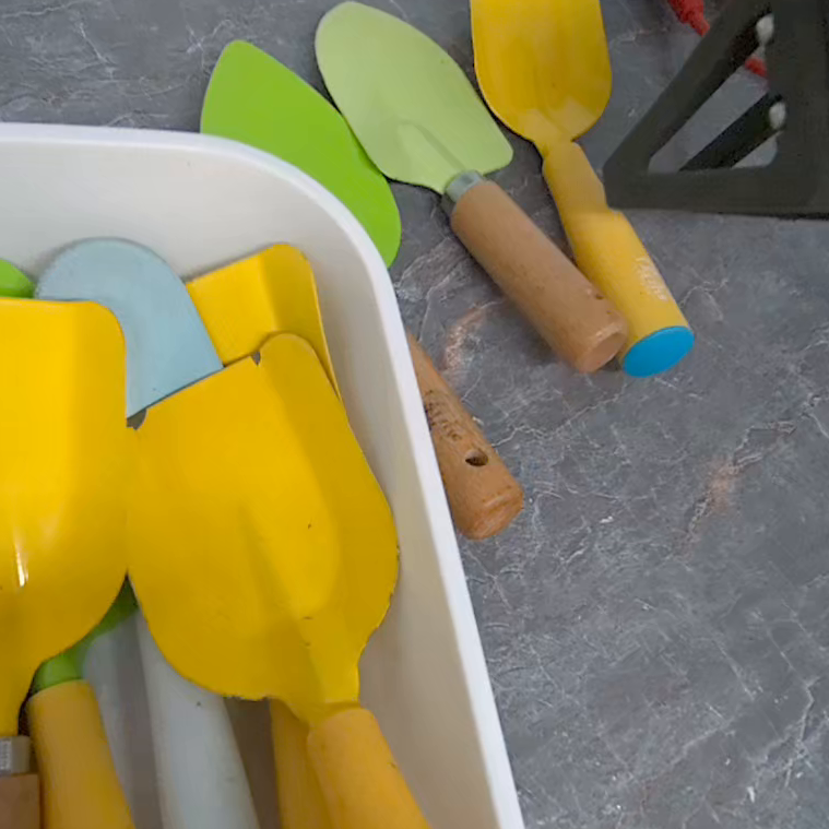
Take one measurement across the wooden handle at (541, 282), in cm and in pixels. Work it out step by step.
True size ≈ 8.4 cm
Edges: (462, 193), (610, 359)
Size in the image = √((610 − 462)² + (359 − 193)²) = 222 px
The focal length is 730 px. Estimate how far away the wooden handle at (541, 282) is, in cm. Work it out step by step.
Depth = focal length × true size / size in the image = 730 × 8.4 / 222 = 27.6 cm
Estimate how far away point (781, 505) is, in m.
0.282
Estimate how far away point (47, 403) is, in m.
0.183
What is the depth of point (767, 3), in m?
0.200
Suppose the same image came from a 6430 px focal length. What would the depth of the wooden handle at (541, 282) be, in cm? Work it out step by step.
Depth = focal length × true size / size in the image = 6430 × 8.4 / 222 = 243.3 cm
